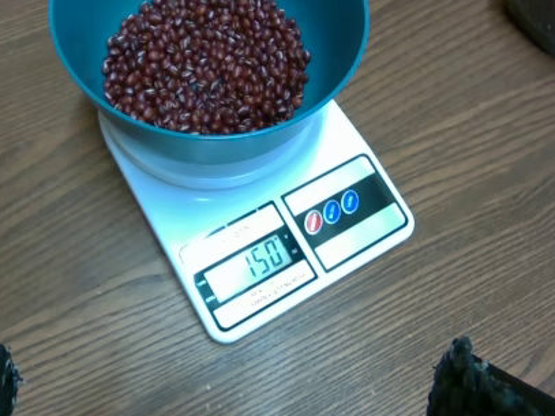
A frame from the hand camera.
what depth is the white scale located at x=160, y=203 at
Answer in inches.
The depth is 10.5 inches.
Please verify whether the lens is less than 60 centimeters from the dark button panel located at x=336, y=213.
Yes.
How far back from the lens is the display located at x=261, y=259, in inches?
Looks like 10.6 inches.
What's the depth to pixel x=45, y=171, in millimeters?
Around 287 millimeters.
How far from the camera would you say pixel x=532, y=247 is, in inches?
About 12.6 inches from the camera.
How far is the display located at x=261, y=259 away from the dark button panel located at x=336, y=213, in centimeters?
About 5.7 centimeters apart.
